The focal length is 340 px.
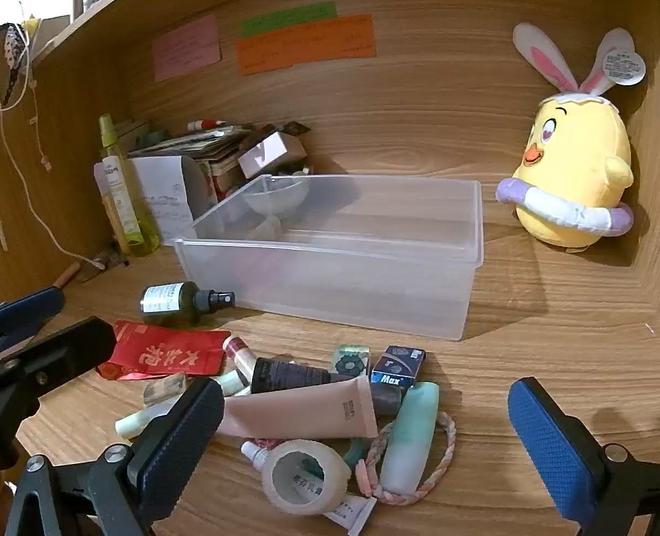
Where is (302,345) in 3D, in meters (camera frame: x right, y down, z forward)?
(-0.023, 0.061, 0.263)

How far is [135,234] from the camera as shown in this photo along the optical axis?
44.1 cm

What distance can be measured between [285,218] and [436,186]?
0.19m

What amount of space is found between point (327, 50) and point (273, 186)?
0.21 meters

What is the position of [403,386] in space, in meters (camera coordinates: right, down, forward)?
(0.045, 0.074, 0.197)

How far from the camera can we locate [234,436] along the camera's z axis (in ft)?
0.59

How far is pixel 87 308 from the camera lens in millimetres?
361

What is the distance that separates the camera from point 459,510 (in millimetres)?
134

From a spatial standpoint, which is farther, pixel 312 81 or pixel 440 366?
pixel 312 81

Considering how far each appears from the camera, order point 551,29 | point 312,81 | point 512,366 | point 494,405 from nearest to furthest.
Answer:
point 494,405 < point 512,366 < point 551,29 < point 312,81

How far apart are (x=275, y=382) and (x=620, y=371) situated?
0.817ft

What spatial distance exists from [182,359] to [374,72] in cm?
40.9

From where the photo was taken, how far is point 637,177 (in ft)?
0.81

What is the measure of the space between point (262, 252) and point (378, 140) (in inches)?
11.15

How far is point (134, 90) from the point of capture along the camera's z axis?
1.657 ft

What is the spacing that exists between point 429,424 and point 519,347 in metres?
0.11

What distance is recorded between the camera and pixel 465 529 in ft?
0.41

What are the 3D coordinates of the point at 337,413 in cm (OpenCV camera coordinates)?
(0.3, 7.4, 16.2)

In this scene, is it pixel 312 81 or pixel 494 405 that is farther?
pixel 312 81

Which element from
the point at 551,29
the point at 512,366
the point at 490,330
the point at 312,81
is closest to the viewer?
the point at 512,366

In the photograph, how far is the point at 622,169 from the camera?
0.19 m

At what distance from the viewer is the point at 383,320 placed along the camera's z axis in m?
0.26

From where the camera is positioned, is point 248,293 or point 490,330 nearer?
point 490,330
